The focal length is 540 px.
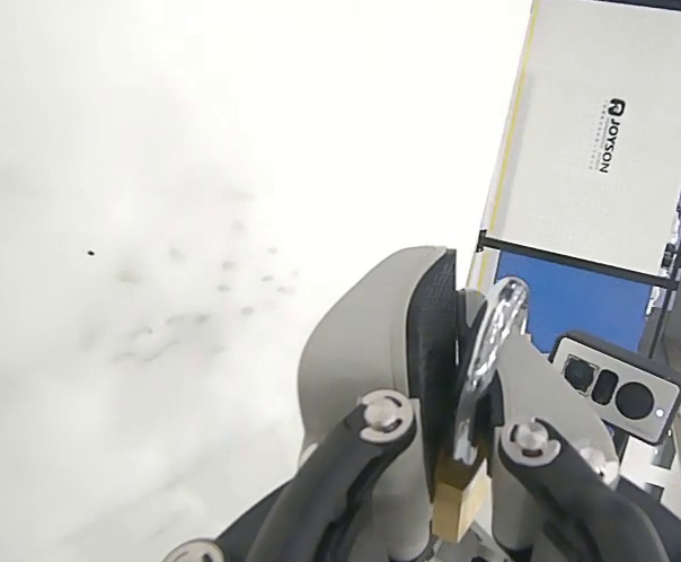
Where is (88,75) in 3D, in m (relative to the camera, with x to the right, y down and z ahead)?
(-0.070, -0.058, 0.172)

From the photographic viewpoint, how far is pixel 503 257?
323.4 cm

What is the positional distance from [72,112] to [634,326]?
3.200 meters

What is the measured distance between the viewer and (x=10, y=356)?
0.177 meters

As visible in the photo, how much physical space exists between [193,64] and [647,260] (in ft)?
10.275

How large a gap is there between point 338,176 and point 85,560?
0.210 meters

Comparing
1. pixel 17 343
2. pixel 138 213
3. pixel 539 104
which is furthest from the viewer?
pixel 539 104

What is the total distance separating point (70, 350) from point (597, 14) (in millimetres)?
3216

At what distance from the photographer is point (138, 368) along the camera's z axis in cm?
22.1

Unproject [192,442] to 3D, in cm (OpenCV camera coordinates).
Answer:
(-6.7, 7.4, 26.3)

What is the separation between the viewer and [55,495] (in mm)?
205

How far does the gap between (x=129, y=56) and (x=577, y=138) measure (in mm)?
3097

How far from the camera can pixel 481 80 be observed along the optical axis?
478mm

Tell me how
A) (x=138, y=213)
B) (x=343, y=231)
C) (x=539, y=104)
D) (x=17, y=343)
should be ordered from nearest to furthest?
(x=17, y=343), (x=138, y=213), (x=343, y=231), (x=539, y=104)

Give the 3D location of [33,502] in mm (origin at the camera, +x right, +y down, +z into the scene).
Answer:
(-101, 74, 198)

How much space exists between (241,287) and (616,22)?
3.121 m

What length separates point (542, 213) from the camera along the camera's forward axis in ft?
10.055

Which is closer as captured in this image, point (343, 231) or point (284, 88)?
point (284, 88)

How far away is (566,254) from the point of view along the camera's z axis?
303.2 centimetres

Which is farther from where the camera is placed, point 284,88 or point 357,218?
point 357,218

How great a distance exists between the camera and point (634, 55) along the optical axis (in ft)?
8.577

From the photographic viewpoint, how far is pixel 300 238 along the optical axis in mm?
292

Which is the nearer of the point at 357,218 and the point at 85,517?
the point at 85,517
